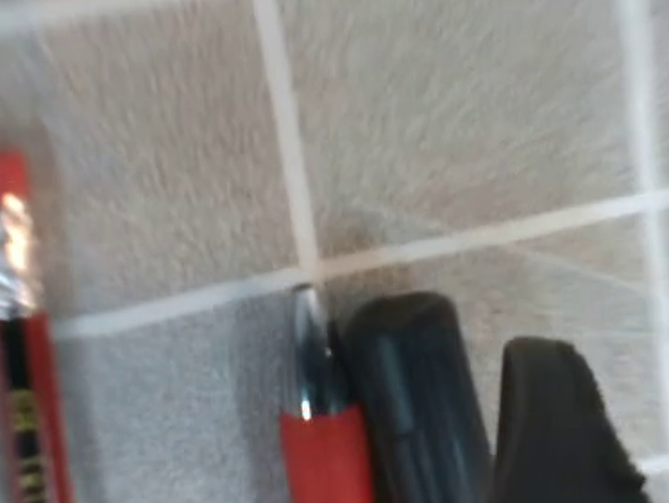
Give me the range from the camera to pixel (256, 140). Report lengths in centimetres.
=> 13.9 centimetres
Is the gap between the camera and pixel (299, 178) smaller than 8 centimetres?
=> Nope
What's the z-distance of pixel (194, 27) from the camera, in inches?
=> 5.3 inches
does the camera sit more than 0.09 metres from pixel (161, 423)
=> Yep
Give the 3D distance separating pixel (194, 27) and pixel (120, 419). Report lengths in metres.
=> 0.053 metres
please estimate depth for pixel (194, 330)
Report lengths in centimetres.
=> 14.4 centimetres
